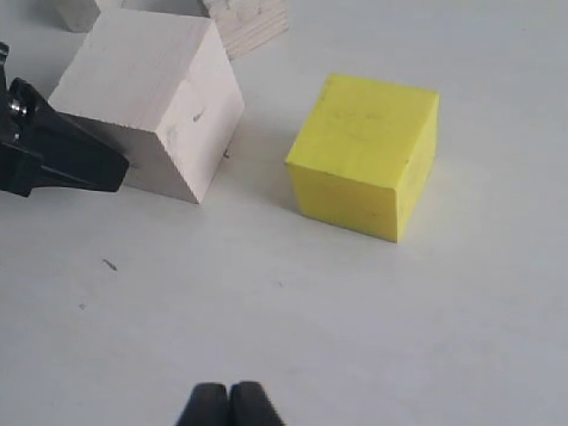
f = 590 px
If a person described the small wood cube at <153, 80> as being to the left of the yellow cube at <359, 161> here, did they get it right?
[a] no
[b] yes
[b]
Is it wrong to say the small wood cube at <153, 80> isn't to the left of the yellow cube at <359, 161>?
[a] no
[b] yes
[b]
